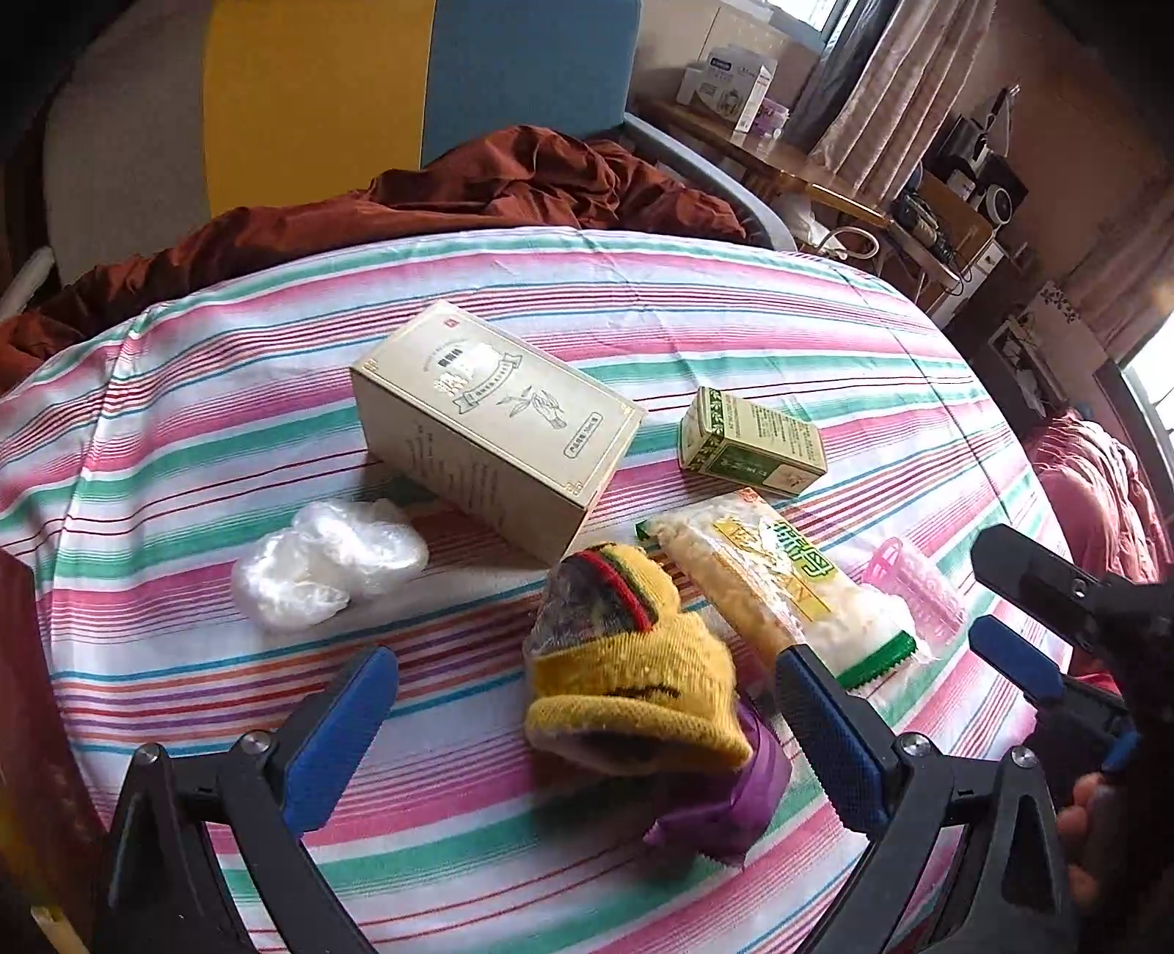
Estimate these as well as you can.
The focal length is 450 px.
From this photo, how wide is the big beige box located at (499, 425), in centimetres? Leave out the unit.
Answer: 6.7
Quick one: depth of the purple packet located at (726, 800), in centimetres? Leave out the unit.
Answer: 11.1
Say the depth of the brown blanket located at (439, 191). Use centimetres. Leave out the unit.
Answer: 33.6
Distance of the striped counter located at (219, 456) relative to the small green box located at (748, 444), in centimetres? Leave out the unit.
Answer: 24.4
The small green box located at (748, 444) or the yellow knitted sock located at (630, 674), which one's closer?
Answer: yellow knitted sock
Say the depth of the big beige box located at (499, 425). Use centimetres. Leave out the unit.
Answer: 14.0
